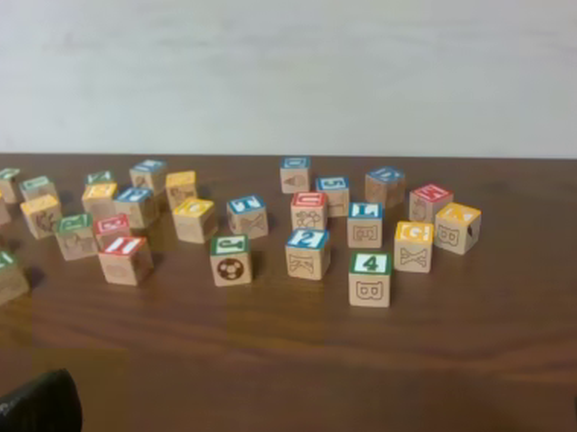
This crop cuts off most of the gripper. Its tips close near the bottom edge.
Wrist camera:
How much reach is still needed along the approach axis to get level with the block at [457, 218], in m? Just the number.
0.315
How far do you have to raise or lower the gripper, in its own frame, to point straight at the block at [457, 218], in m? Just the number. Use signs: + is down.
0.094
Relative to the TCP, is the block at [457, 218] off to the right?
yes
